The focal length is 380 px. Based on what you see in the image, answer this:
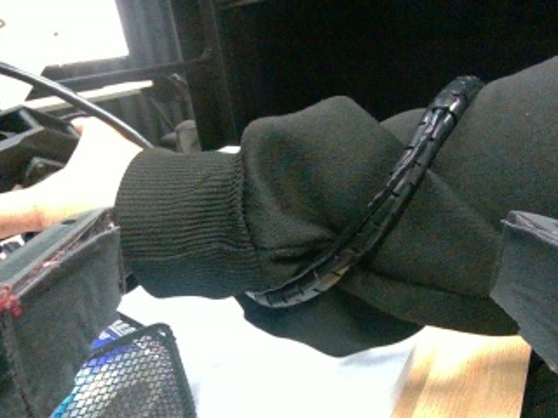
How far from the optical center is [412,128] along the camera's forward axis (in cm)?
15.0

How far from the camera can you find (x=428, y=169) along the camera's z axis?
13.9cm

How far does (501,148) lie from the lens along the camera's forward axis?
13.1 centimetres

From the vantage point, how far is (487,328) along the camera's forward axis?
5.86 inches

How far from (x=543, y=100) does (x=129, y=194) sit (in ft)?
0.516

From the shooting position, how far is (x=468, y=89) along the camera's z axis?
0.147 metres

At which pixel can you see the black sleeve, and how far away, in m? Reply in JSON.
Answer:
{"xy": [325, 173], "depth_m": 0.145}

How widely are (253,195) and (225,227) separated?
17 millimetres

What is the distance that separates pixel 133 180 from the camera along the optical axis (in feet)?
0.517

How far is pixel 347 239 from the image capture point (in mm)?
144

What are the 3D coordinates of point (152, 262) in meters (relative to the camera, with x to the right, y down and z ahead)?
(-0.052, 0.022, 0.153)

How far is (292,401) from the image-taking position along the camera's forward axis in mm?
232

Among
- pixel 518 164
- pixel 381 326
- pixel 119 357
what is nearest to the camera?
pixel 518 164

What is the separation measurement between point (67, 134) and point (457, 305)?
209 millimetres

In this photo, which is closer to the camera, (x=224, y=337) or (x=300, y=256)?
(x=300, y=256)

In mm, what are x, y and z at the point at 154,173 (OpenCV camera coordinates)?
(-53, -15, 159)

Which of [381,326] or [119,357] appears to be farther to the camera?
[119,357]

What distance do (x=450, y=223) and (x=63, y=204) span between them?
0.163 meters
